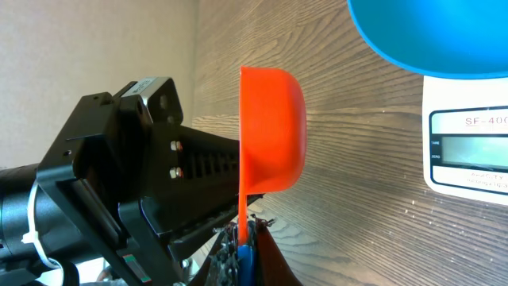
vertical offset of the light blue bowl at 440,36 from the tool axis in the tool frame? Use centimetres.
Shift 6.4 centimetres up.
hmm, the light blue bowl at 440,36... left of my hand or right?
Looks like right.
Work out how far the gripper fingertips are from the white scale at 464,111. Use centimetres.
17.5 centimetres, roughly.
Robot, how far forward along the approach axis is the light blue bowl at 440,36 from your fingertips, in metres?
The light blue bowl at 440,36 is 0.105 metres ahead.
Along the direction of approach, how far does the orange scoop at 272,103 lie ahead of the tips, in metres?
About 0.030 metres.
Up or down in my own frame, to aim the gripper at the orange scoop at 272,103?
Go up.
